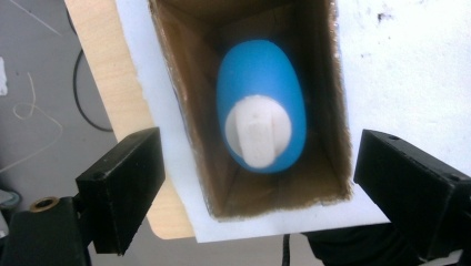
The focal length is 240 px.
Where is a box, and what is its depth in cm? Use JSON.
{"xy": [201, 26], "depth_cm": 21.7}
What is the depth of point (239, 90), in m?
0.12
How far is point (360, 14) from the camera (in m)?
0.26
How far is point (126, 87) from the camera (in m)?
0.35
